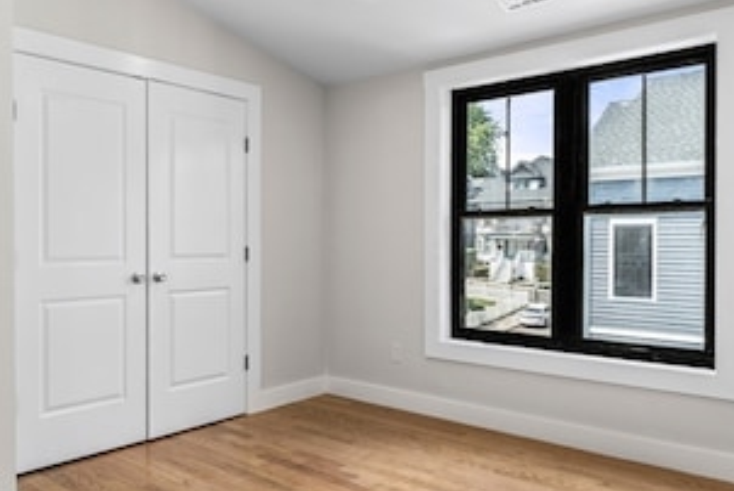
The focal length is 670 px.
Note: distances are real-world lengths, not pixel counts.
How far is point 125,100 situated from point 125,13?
1.56 feet

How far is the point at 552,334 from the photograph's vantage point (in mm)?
3983

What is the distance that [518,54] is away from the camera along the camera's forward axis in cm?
397

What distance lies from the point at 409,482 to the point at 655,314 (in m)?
1.61

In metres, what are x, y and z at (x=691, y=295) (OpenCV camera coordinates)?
(1.66, 0.26, 3.55)

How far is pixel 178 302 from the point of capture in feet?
12.9

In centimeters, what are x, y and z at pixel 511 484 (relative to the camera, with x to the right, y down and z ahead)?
(67, 112, 317)

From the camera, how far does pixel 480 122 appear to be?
4.37 metres

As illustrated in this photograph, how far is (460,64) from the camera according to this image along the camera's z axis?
4.25 m

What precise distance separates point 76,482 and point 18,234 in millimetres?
1220

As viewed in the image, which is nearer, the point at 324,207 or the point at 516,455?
the point at 516,455

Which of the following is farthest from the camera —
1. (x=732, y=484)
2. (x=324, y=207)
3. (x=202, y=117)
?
(x=324, y=207)

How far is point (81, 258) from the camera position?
3425 mm

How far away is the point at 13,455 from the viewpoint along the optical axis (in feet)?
8.52

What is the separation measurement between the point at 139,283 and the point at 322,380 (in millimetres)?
1723

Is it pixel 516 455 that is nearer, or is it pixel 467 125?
pixel 516 455

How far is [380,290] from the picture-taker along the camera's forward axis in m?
4.64

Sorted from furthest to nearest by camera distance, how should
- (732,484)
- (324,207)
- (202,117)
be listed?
(324,207)
(202,117)
(732,484)

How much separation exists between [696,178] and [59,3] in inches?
132

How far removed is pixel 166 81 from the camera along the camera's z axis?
3793 millimetres

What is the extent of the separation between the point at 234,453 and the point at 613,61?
2961 millimetres

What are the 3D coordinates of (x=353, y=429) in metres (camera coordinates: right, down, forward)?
(-0.09, 1.11, 4.04)

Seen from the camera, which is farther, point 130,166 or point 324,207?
point 324,207
